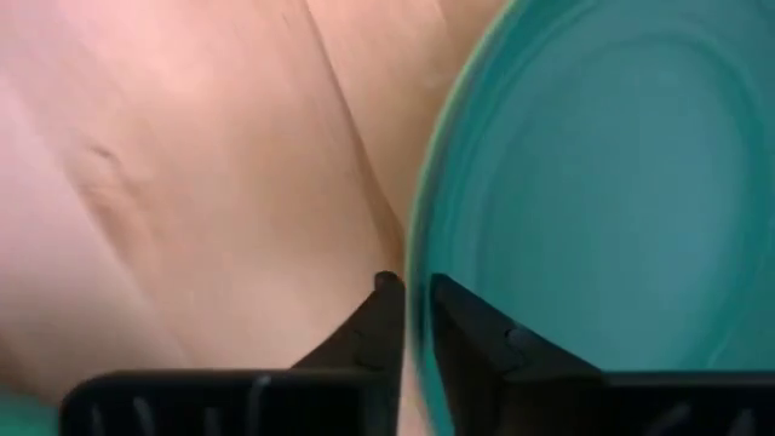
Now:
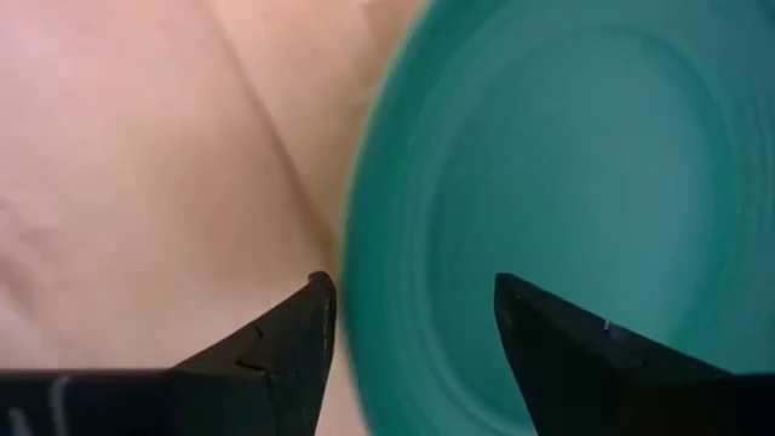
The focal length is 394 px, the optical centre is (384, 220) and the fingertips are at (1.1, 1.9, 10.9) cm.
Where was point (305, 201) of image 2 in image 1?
[372, 182]
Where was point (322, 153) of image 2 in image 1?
[388, 132]
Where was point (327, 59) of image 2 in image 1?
[401, 42]
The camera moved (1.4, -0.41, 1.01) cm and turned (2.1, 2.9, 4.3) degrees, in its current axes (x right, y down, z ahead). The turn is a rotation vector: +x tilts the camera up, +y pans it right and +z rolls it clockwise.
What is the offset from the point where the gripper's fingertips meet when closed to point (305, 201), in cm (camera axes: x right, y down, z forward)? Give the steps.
Match in image 1: (372, 182)
Lens distortion: small
Corrected for the turn = (372, 182) rotated by (-2.1, -2.9, -4.3) degrees = (350, 198)
Disparity in x = 350 - 305 = 45 px
Pixels from centre = 350 - 384 = -34 px
Depth = (focal length * move right - pixels from centre * move ahead) / disparity = (394 * 1.4 - (-34) * 1.01) / 45 = (551.6 - (-34.34)) / 45 = 585.94 / 45 = 13.0 cm
Right of the camera = (x - centre x) * depth / focal length = (305 - 384) * 13.0 / 394 = -2.6 cm
Down from the camera = (y - centre y) * depth / focal length = (201 - 220) * 13.0 / 394 = -0.6 cm
From the fingertips = (right, down, depth) - fingertips = (-2.6, -0.6, 13.0) - (1.1, 1.9, 10.9) = (-3.7, -2.5, 2.1) cm
Is that point where the fingertips would close? no
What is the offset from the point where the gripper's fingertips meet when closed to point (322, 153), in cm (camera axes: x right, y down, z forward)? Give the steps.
Match in image 1: (388, 132)
Lens distortion: small
Corrected for the turn = (388, 132) rotated by (-2.1, -2.9, -4.3) degrees = (362, 148)
Disparity in x = 362 - 322 = 40 px
Pixels from centre = 362 - 384 = -22 px
Depth = (focal length * move right - pixels from centre * move ahead) / disparity = (394 * 1.4 - (-22) * 1.01) / 40 = (551.6 - (-22.22)) / 40 = 573.82 / 40 = 14.3 cm
Right of the camera = (x - centre x) * depth / focal length = (322 - 384) * 14.3 / 394 = -2.3 cm
Down from the camera = (y - centre y) * depth / focal length = (153 - 220) * 14.3 / 394 = -2.4 cm
From the fingertips = (right, down, depth) - fingertips = (-2.3, -2.4, 14.3) - (1.1, 1.9, 10.9) = (-3.4, -4.3, 3.4) cm
Is that point where the fingertips would close? no
